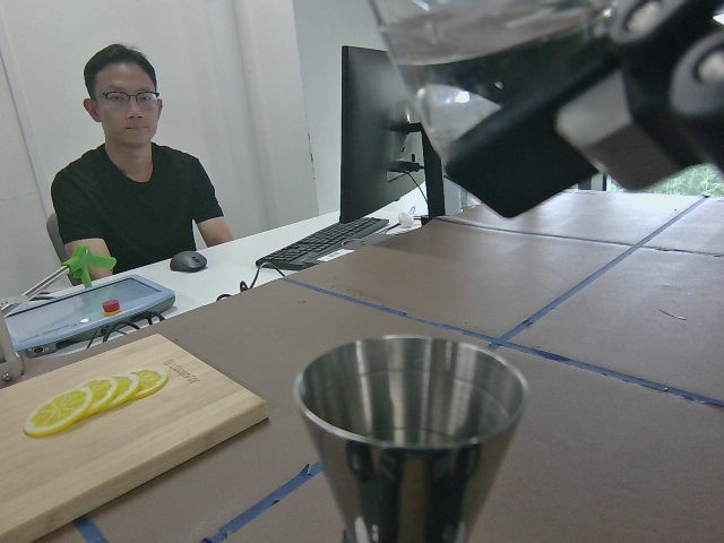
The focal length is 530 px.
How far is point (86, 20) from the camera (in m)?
2.268
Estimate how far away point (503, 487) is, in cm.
35.9
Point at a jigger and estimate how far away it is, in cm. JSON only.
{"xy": [411, 415], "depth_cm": 13.9}
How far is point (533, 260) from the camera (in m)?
0.806
